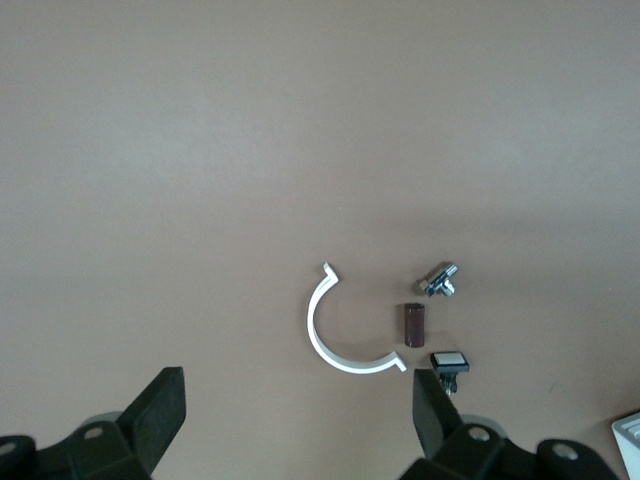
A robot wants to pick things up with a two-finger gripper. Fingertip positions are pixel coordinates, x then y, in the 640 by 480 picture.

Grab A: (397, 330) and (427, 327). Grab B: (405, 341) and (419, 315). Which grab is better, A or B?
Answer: A

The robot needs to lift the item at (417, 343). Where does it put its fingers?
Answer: [[396, 323], [428, 323]]

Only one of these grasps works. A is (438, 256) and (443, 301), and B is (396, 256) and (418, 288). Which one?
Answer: A

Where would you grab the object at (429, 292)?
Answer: [[430, 266], [452, 297]]

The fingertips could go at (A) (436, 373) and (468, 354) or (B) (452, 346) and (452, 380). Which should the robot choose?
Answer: A

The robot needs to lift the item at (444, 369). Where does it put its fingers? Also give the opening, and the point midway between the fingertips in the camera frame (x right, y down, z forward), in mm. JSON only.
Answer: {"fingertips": [[437, 377], [471, 356]], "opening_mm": 62, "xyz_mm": [203, 189, 596]}

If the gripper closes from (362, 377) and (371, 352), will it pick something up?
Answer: No

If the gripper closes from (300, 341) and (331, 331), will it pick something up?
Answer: Yes

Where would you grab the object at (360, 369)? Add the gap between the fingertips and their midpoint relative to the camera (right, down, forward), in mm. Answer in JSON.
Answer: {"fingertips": [[313, 352], [330, 341]], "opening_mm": 31, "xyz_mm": [-2, 157, 594]}

